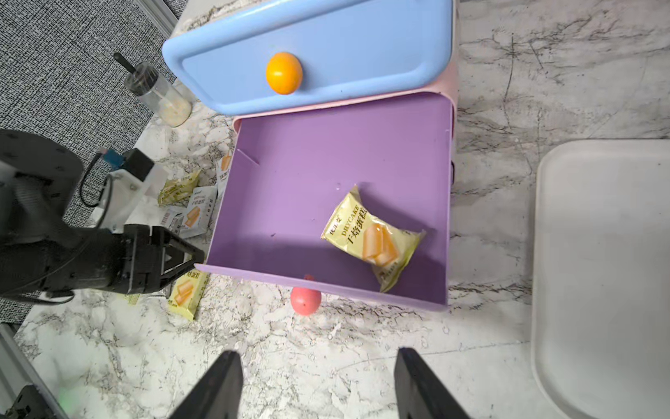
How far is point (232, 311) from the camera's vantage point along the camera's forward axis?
1.131 ft

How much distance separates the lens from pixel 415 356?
0.093 metres

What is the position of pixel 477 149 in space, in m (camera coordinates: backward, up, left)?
(-0.323, 0.063, -0.159)

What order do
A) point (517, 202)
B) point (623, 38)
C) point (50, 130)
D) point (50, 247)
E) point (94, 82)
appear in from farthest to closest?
1. point (94, 82)
2. point (50, 130)
3. point (623, 38)
4. point (517, 202)
5. point (50, 247)

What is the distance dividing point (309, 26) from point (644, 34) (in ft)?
1.249

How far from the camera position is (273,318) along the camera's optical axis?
322 millimetres

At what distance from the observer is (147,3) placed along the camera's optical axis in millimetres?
641

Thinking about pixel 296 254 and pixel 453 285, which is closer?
pixel 296 254

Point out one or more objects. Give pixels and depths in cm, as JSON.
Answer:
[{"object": "white tray", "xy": [615, 271], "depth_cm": 23.4}, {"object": "purple drawer", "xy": [317, 172], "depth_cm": 26.8}]

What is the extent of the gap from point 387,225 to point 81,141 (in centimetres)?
73.5

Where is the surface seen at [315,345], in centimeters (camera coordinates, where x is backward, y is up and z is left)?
(-29.3, -13.5, 2.2)

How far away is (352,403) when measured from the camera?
259mm

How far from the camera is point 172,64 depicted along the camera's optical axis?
0.200 meters

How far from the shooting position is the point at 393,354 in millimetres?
265

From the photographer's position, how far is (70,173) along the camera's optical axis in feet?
0.659

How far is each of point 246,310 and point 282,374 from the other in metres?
0.086

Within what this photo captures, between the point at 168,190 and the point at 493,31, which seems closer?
the point at 493,31

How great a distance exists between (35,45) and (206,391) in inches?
30.71
